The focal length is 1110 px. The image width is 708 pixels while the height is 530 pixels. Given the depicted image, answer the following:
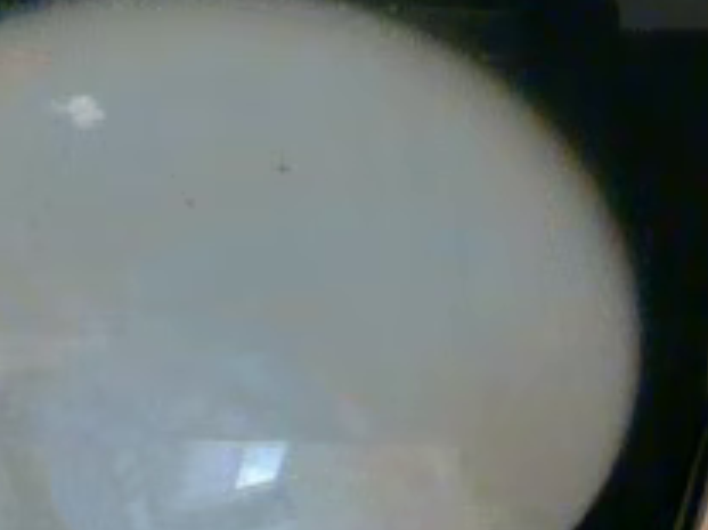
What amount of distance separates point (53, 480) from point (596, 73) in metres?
0.047

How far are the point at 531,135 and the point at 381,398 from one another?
21 millimetres

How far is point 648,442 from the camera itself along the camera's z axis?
0.083 m

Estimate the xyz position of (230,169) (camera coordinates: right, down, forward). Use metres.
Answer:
(-0.008, -0.006, 0.071)

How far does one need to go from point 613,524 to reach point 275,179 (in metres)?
0.038

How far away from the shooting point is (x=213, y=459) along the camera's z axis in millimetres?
80

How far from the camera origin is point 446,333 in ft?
0.254

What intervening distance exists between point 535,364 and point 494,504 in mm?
12

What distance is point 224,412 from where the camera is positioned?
79 millimetres

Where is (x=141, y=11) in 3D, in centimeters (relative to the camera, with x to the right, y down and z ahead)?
(-1.3, -1.5, 6.7)

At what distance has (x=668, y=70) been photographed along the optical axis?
71mm

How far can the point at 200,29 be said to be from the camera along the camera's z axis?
6.7 cm

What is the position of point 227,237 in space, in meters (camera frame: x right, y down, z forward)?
(-0.008, -0.002, 0.073)

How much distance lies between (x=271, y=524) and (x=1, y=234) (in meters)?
0.030

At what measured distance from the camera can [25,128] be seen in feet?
0.224

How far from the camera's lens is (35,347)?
7.5 centimetres

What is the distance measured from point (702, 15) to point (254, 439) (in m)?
0.041

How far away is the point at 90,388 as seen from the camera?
3.02 inches
